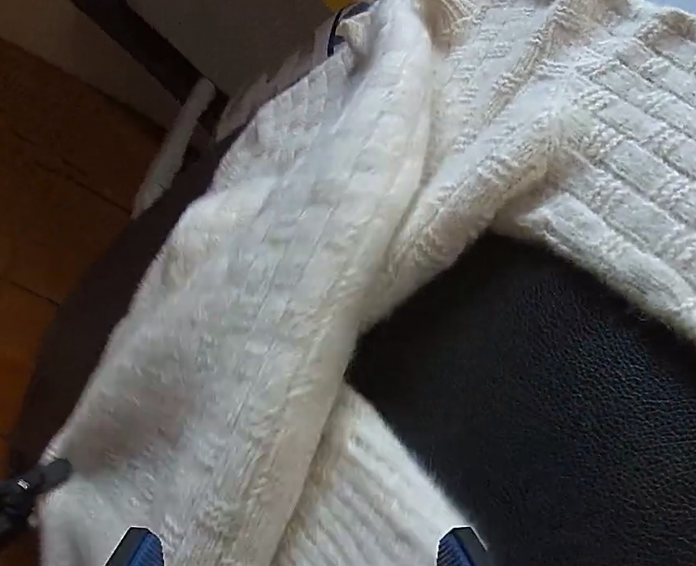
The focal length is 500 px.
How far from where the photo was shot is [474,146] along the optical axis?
0.233m

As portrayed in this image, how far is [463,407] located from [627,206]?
9.6 cm

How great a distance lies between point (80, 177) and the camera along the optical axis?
138.2 centimetres

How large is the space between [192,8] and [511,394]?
1167 mm

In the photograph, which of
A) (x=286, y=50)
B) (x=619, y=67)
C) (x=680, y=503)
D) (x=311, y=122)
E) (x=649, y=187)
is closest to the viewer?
(x=680, y=503)

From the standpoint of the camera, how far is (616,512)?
0.392ft

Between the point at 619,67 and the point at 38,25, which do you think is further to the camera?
the point at 38,25

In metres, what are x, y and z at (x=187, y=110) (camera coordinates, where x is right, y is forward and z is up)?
(-0.358, 1.088, 0.420)

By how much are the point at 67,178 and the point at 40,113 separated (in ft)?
0.857

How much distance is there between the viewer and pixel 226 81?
1158 mm

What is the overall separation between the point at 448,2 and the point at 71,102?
1.511 meters

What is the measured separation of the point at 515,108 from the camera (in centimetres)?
22.6

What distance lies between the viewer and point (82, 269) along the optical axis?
4.302 feet

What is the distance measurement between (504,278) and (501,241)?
1.9 cm

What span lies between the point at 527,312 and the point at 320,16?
97.7 centimetres

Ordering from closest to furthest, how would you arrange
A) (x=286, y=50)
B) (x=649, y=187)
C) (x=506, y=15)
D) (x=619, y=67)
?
(x=649, y=187) < (x=619, y=67) < (x=506, y=15) < (x=286, y=50)

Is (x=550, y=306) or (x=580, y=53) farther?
(x=580, y=53)

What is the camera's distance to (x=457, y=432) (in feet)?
0.569

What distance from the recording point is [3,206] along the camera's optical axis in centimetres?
117.2

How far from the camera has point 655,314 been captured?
0.455ft

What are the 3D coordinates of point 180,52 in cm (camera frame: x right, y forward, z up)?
(-40.7, 115.7, 62.1)

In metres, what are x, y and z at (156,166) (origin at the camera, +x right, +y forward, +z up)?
(-0.392, 0.989, 0.261)

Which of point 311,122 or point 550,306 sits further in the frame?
point 311,122
